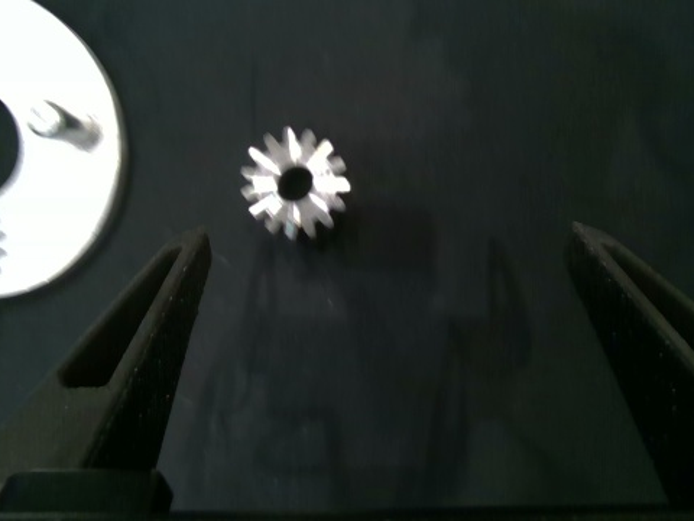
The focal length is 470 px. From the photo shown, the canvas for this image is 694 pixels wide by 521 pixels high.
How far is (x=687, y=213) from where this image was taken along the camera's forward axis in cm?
20.2

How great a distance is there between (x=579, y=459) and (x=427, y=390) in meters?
0.077

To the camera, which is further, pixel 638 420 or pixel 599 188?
pixel 599 188

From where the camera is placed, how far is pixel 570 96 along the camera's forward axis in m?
0.200

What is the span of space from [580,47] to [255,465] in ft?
0.780

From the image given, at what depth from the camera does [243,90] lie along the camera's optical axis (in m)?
0.207

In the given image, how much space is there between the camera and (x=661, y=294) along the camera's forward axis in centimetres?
9.6

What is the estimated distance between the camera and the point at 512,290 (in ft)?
0.684

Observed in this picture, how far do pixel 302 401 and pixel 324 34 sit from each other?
165 mm

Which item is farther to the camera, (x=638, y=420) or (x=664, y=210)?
(x=664, y=210)

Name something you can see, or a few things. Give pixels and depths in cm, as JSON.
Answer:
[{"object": "gear", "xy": [295, 184], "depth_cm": 18.8}]

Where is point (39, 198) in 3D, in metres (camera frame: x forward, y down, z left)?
(0.208, -0.027, 0.137)

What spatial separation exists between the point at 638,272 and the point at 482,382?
0.123 m

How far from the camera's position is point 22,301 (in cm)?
22.0

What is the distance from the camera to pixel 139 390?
0.265 feet

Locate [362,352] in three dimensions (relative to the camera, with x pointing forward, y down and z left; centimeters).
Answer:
(21.5, 4.2, -0.7)

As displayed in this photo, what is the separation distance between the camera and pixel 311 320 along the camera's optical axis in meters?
0.215
